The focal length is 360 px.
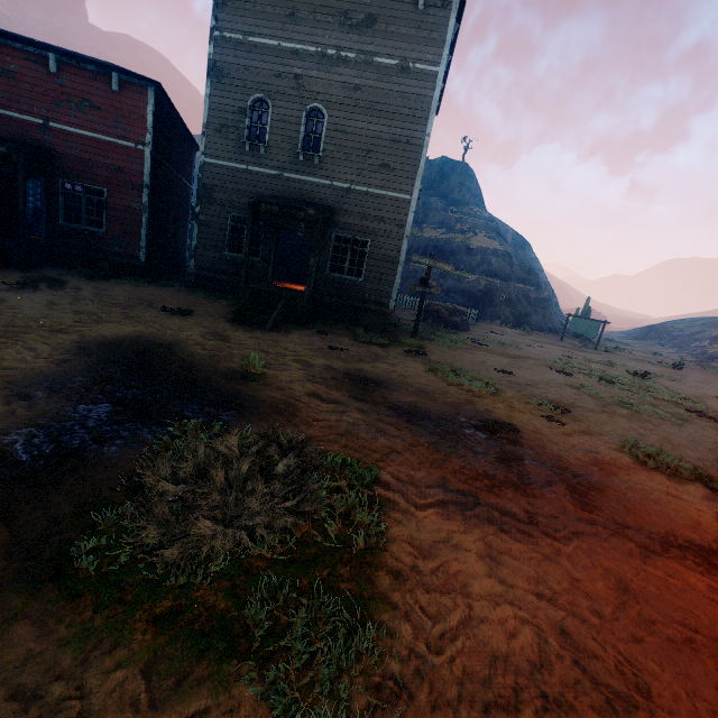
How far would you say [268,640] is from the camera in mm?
2062

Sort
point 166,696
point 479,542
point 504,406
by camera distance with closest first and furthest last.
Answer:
point 166,696 → point 479,542 → point 504,406

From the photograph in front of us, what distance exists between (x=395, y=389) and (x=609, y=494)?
3.85 m

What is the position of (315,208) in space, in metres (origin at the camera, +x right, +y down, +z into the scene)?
(-1.35, -4.72, 11.23)

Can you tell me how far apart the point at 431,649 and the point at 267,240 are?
13535 mm

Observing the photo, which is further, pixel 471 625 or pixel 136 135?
pixel 136 135

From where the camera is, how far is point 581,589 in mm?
2980

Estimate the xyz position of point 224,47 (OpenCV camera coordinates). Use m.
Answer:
(-4.61, -10.71, 12.35)

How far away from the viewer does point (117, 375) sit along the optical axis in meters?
5.27

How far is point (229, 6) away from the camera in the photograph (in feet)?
39.6

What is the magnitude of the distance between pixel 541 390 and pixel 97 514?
1020cm

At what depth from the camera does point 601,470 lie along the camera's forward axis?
17.9 ft

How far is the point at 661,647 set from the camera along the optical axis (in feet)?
8.43

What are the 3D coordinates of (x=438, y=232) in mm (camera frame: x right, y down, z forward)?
(8613, -13744, 39094)

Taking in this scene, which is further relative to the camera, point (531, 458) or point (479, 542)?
point (531, 458)

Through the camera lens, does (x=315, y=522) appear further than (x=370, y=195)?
No

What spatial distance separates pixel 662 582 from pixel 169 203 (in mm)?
19481

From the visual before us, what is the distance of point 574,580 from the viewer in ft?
10.1

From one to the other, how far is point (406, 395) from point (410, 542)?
13.7ft

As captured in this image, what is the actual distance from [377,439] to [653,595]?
3.09 metres

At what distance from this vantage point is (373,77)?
1209 cm

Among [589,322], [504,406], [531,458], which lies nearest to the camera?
[531,458]

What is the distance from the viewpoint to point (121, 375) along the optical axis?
530 cm
